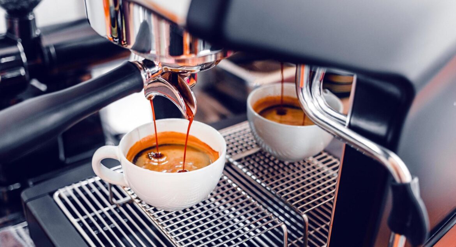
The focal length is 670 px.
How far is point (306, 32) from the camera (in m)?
0.413
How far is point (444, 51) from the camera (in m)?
0.424
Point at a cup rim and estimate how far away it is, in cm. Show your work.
Location: (174, 174)
Edges: (118, 149), (225, 147)
Size in the image = √((225 − 118)² + (149 − 147)²) = 107 px
Actual size ≈ 9.1 cm
Distance from the camera = focal length × actual size ÷ size in the image = 670 × 9.1 ÷ 107 = 57.0 cm
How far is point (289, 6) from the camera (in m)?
0.411
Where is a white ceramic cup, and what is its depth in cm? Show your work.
Location: (164, 182)
Edges: (93, 168), (223, 168)
Size in the image = 223 − 93 = 130 px
Actual size ≈ 10.7 cm
Distance from the camera = focal length × actual size ÷ size in the image = 670 × 10.7 ÷ 130 = 55.1 cm
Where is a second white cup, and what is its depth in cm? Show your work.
Location: (284, 133)
Edges: (247, 106), (325, 147)
Size in the image = √((325 − 247)² + (147 − 106)²) = 88 px
Actual size ≈ 8.3 cm
Distance from the camera = focal length × actual size ÷ size in the image = 670 × 8.3 ÷ 88 = 63.2 cm
